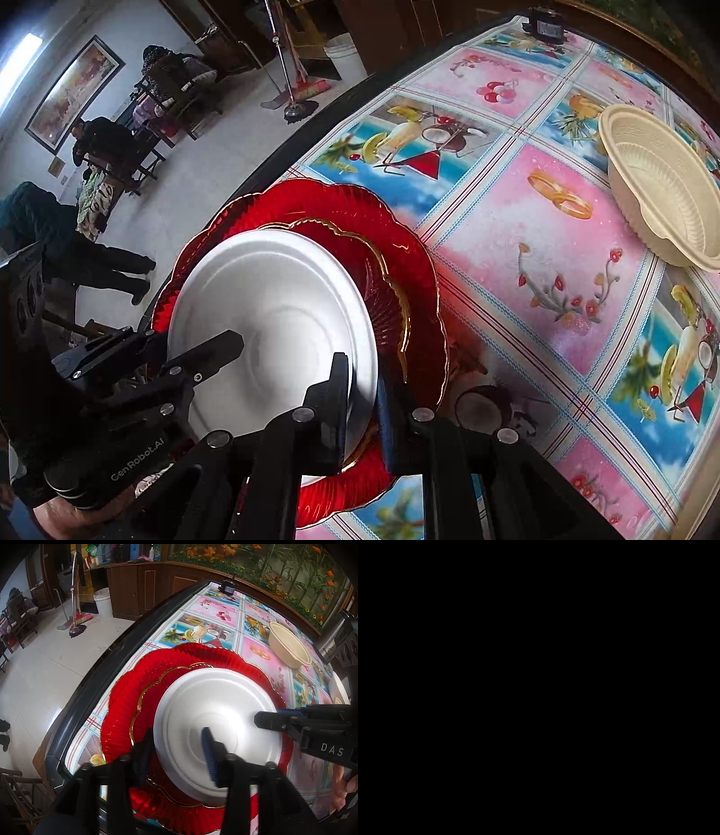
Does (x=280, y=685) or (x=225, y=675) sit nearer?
(x=225, y=675)

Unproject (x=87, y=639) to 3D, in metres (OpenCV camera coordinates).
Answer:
(-1.056, -0.642, 1.231)

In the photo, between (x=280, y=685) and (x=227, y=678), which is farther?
(x=280, y=685)

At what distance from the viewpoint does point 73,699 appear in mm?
157

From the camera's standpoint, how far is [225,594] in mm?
410

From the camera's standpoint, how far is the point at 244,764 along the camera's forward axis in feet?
0.220

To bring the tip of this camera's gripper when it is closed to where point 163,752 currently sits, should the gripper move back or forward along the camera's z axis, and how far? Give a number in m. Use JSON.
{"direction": "back", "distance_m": 0.031}

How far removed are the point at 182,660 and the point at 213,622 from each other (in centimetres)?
18.6

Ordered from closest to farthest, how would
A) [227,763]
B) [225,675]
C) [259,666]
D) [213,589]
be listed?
1. [227,763]
2. [225,675]
3. [259,666]
4. [213,589]

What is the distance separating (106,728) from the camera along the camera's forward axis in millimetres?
103

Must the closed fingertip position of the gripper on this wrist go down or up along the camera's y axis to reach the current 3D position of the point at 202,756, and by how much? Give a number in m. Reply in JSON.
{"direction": "down", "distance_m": 0.023}

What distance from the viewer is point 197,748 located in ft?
0.400

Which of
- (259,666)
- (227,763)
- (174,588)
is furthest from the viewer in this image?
(174,588)

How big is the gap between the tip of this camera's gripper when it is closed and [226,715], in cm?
5.6

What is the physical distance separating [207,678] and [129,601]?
1.581 metres

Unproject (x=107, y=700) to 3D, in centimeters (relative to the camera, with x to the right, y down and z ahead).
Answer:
(-9.2, 0.8, 16.1)

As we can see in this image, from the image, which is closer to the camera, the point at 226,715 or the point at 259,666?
the point at 226,715

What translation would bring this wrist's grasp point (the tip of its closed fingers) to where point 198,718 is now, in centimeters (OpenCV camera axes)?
(2.1, -1.1, 0.5)

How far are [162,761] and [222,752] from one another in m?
0.046

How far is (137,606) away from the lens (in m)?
1.238

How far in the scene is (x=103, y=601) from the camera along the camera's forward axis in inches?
47.99

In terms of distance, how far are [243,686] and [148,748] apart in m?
0.115

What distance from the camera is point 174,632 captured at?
0.795 feet

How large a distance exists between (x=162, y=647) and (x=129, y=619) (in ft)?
5.200

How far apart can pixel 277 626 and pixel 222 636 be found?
19.1 cm

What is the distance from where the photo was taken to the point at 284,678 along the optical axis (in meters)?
0.231

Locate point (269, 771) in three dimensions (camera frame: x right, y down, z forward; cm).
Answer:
(5.4, 4.5, 5.8)
